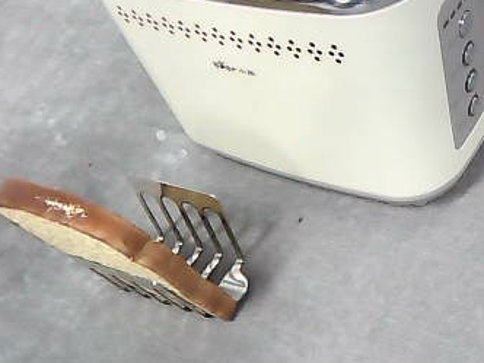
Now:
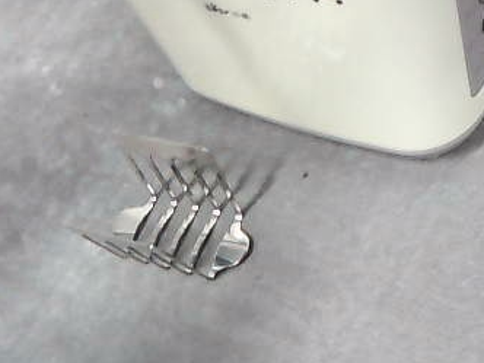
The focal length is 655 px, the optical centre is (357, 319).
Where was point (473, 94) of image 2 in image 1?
[457, 146]
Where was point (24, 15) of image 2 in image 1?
[31, 72]
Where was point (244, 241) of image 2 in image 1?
[243, 281]
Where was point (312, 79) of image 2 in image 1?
[309, 131]
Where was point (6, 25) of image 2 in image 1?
[14, 81]
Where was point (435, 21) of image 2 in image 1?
[423, 80]
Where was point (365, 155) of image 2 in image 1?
[356, 202]
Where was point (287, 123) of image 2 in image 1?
[284, 172]
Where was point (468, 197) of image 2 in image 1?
[453, 240]
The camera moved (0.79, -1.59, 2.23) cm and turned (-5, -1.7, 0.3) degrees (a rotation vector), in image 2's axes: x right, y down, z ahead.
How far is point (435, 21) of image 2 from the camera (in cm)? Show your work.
In image 1: (423, 80)
Lens distortion: small
Without the rotation = (423, 80) rotated by (5, 1.7, -0.3) degrees = (444, 12)
Parallax in x = 444 - 435 = 9 px, too small to triangulate
Depth by eye ≈ 33.7 cm
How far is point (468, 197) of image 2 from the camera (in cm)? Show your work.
In image 1: (453, 240)
Lens distortion: small
Without the rotation = (453, 240) rotated by (5, 1.7, -0.3) degrees = (474, 180)
Parallax in y = 180 - 197 = -17 px
Pixels from centre = 180 - 319 = -139 px
Depth = (focal length × move down - pixels from centre × move ahead) / parallax = (655 × (-1.59) - (-139) × 2.23) / (-17) = (-1041.45 - (-309.97)) / (-17) = -731.48 / (-17) = 43.0 cm
